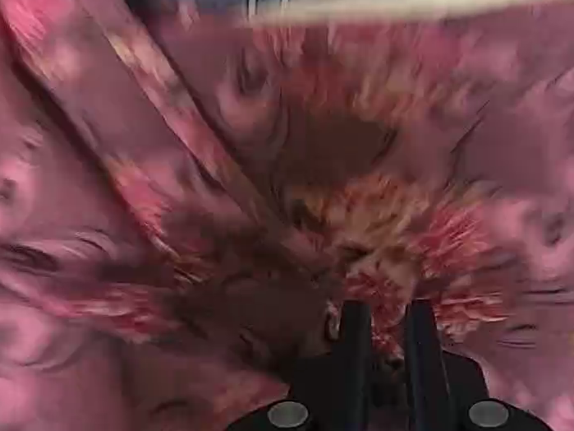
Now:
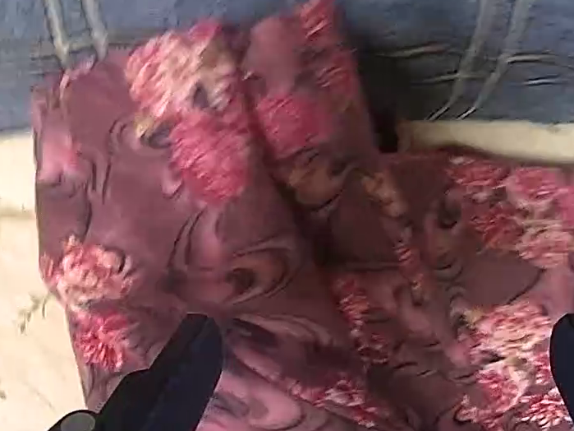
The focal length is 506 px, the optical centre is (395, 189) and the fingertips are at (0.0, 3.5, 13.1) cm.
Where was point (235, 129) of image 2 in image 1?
out of view
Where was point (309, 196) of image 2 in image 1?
[57, 80]
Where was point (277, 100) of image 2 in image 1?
out of view
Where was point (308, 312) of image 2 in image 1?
[90, 222]
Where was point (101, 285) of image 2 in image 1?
out of view
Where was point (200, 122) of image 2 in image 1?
out of view
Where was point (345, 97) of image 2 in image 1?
out of view
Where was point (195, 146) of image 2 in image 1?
out of view
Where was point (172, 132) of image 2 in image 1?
out of view
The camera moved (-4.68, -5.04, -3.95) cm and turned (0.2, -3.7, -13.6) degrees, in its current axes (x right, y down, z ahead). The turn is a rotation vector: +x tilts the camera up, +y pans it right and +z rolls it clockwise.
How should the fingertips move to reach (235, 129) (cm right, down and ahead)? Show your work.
Same point in image 1: out of view, so can't triangulate
Depth by eye ≈ 16.0 cm
Right of the camera ≈ -5.3 cm
Down from the camera ≈ -2.0 cm
From the fingertips = (right, down, depth) - fingertips = (-5.3, -2.0, 16.0) - (0.0, 3.5, 13.1) = (-5.3, -5.5, 2.9) cm
Would closing now pinch that exact spot? no
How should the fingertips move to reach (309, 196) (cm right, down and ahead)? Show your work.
Same point in image 1: (57, 80)
Lens distortion: too large to triangulate
Depth by eye ≈ 18.0 cm
Right of the camera = (x - centre x) × depth / focal length = (309 - 395) × 18.0 / 506 = -3.1 cm
Down from the camera = (y - centre y) × depth / focal length = (196 - 189) × 18.0 / 506 = 0.2 cm
From the fingertips = (right, down, depth) - fingertips = (-3.1, 0.2, 18.0) - (0.0, 3.5, 13.1) = (-3.1, -3.3, 4.9) cm
Would closing now pinch that exact spot? no
